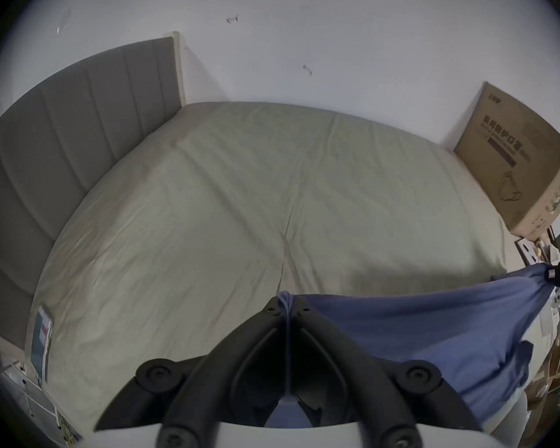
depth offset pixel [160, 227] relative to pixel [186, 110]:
-15.1 inches.
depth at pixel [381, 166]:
17.8 inches.
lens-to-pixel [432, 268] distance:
10.5 inches.
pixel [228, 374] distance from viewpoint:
1.9 inches.
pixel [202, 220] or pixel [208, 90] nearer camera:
Pixel [202, 220].
